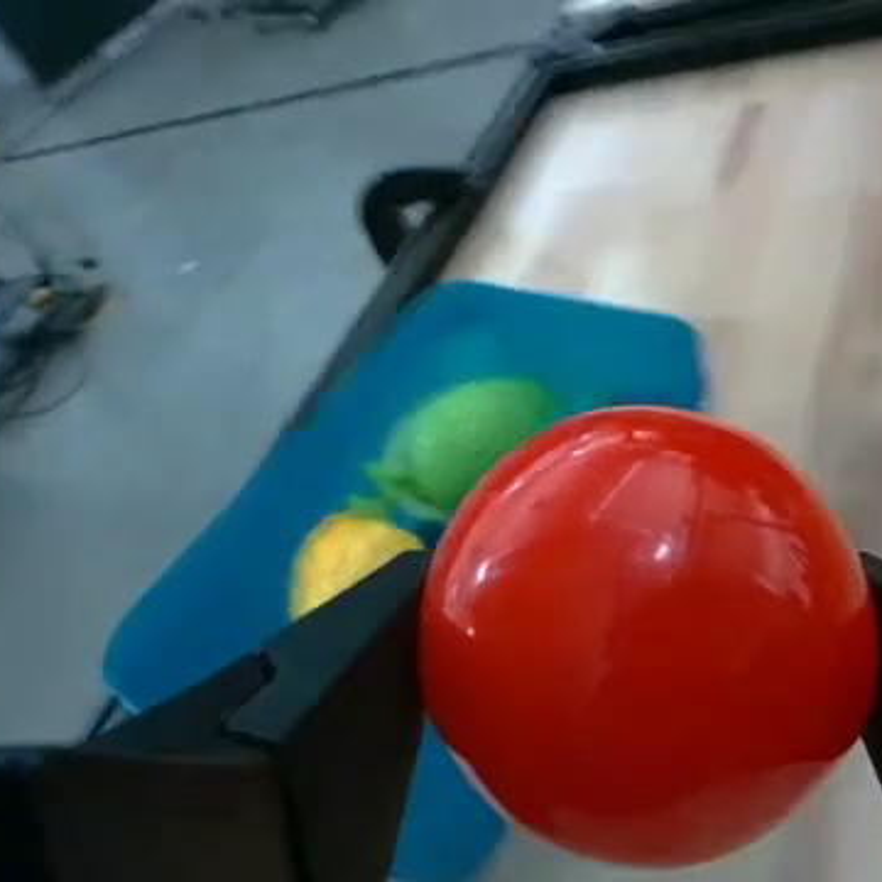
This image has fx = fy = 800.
Question: If a ripple spread out evenly in all directions from the camera, which object would it pass first, the yellow fruit seen at [354, 542] or the red tomato seen at [655, 650]?
Answer: the red tomato

Question: If a cloth is pulled across the picture starting from the left edge, which gets covered first: the red tomato seen at [655, 650] or the yellow fruit seen at [354, 542]?
Answer: the yellow fruit

Question: If the red tomato seen at [655, 650] were shoved to the left across the picture, would it head toward the edge or the middle?
Answer: the middle

Question: With fake shallow focus locked on the nearest part of the scene, which of the yellow fruit seen at [354, 542] or the red tomato seen at [655, 650] would look softer?
Answer: the yellow fruit

